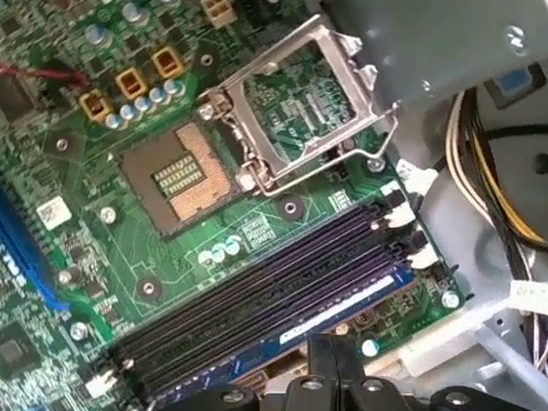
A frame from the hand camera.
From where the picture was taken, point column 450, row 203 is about 9 in away.
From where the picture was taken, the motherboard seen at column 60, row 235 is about 9 in away.
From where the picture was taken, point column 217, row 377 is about 8 in away.
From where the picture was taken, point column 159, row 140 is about 9 in away.
